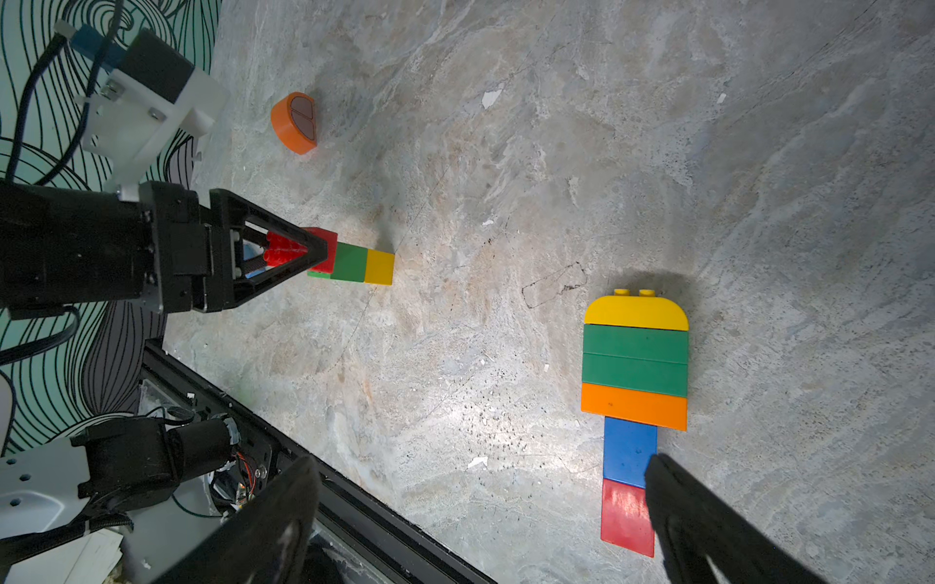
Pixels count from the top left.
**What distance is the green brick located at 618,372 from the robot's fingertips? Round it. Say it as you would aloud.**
sixteen centimetres

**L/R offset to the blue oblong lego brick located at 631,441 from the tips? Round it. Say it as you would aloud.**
right ten centimetres

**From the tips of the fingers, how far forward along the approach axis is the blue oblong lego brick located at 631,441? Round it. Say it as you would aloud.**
nine centimetres

